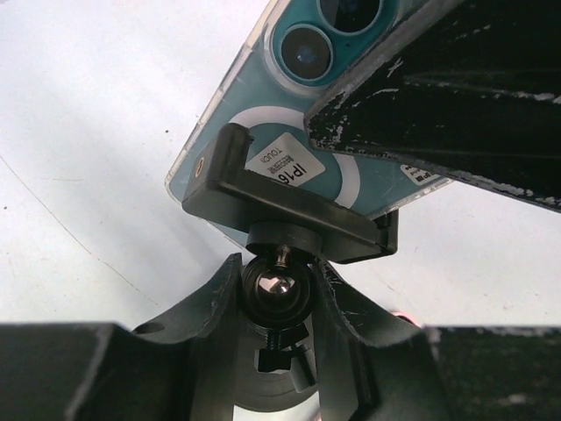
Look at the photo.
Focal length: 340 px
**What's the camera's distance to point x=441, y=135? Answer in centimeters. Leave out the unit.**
8.9

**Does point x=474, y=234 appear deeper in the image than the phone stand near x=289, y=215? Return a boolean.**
True

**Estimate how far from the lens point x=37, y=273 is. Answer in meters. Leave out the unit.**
0.277

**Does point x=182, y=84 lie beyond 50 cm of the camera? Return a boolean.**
False

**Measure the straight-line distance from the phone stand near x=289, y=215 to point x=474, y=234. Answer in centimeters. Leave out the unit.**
28.1

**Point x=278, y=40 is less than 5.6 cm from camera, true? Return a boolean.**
False

